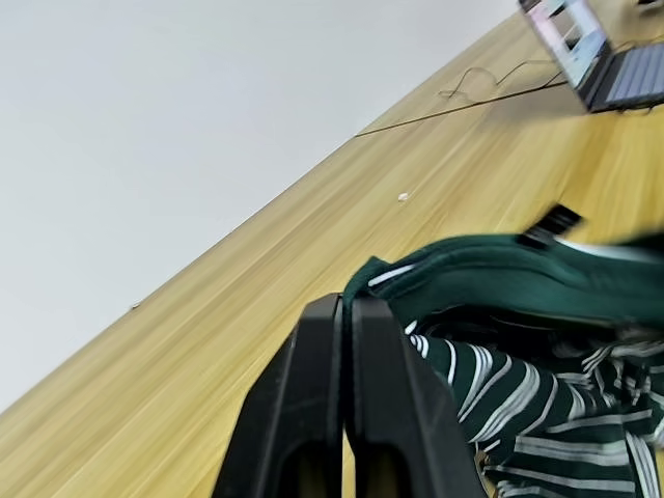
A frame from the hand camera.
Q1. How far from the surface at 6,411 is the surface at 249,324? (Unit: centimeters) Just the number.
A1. 52.6

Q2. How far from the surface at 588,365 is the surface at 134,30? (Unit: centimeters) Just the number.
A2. 87.4

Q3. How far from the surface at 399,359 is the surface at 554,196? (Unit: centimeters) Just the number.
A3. 43.3

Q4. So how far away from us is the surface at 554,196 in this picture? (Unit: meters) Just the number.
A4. 0.394

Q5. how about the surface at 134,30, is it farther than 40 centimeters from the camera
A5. Yes

